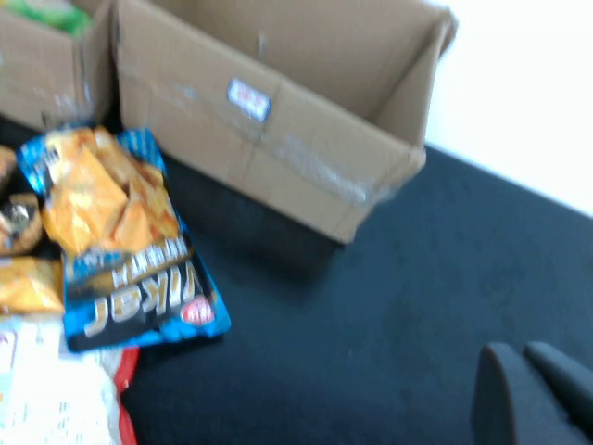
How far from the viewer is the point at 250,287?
590 mm

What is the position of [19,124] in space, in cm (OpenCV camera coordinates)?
(-29.0, -11.7, 59.9)

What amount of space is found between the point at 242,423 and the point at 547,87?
50.9 cm

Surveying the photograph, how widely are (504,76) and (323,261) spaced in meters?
0.308

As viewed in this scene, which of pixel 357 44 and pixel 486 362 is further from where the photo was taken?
pixel 357 44

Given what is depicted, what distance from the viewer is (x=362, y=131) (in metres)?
0.479

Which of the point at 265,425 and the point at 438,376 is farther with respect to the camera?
the point at 438,376

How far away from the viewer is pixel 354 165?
510mm

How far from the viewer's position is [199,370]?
53.4cm

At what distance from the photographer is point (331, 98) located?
710 millimetres

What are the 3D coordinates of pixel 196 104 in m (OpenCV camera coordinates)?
(-0.092, -0.123, 0.528)

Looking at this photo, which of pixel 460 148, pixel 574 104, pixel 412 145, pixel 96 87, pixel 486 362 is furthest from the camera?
pixel 460 148

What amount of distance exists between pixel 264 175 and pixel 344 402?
0.808ft

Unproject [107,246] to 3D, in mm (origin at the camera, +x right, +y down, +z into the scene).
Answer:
(-173, 10, 522)

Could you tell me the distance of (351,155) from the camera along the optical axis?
50.2cm

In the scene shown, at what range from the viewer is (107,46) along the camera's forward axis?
52.3 centimetres

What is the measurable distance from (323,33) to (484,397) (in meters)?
0.588

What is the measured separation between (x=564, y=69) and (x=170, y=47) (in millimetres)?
442

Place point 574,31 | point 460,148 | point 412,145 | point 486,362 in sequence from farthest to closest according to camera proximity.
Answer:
point 460,148
point 574,31
point 412,145
point 486,362

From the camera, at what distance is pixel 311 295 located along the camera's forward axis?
607mm

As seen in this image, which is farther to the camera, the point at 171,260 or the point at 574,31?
the point at 574,31

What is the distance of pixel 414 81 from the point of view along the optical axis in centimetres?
57.6

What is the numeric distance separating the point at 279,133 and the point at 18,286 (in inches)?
10.21
